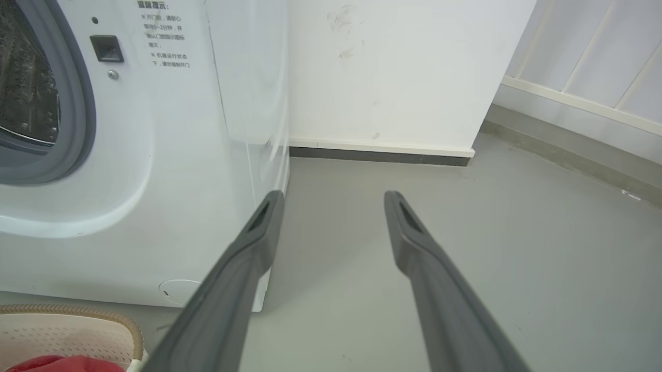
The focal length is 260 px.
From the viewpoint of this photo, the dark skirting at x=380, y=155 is 96 cm away.
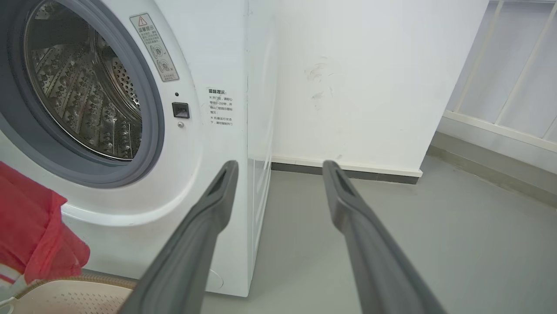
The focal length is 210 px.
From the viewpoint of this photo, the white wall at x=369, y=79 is 81 cm away.
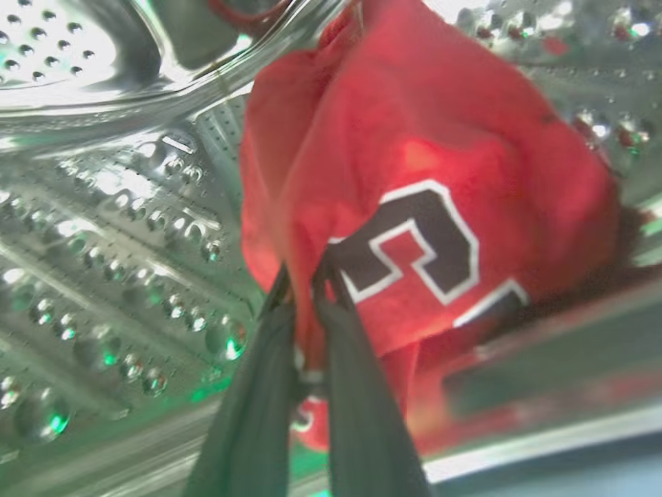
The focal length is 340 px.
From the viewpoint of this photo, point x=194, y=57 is 27 cm away.
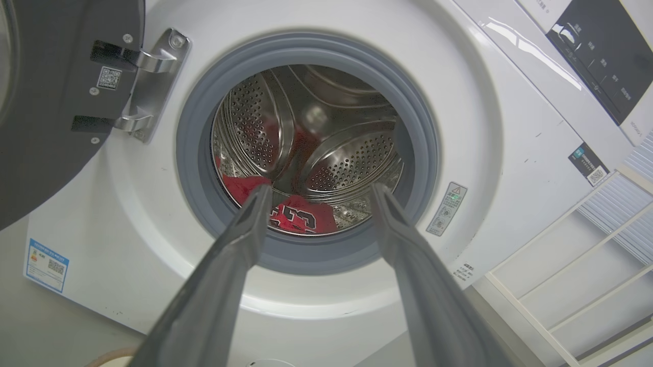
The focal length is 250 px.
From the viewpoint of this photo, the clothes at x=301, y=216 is 55 cm away.
